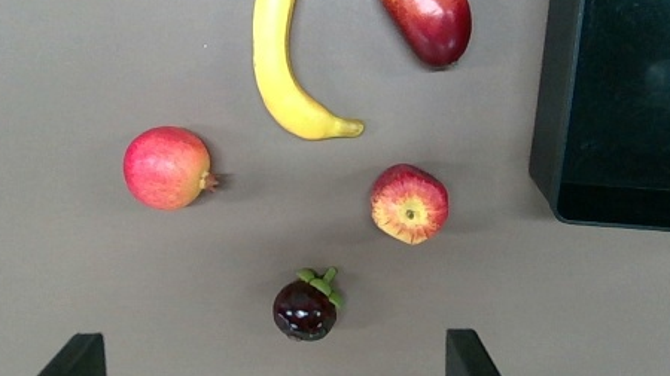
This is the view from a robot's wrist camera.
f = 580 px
Question: Let me know the depth of the yellow banana at <279, 46>. Use centimetres. Roughly is fine.
Answer: The picture puts the yellow banana at <279, 46> at a depth of 53 cm.

Question: 6 cm of clearance, enough for the round red-orange fruit at <168, 168>?
Answer: No.

Question: So how far away from us is the round red-orange fruit at <168, 168> in this picture in centimetres? Roughly is fine.
Answer: The picture puts the round red-orange fruit at <168, 168> at a depth of 51 cm.

Question: depth of the dark purple mangosteen at <307, 308>
Use centimetres. Roughly is fine.
Answer: The dark purple mangosteen at <307, 308> lies at roughly 54 cm from the camera.

Question: I need the width of the small red apple at <408, 204>. Use centimetres. Roughly is fine.
Answer: In reality, the small red apple at <408, 204> is 7 cm wide.

Question: How far is the small red apple at <408, 204> from where the picture was taken in centimetres? Roughly is fine.
Answer: The small red apple at <408, 204> has a depth from the camera of 51 cm.

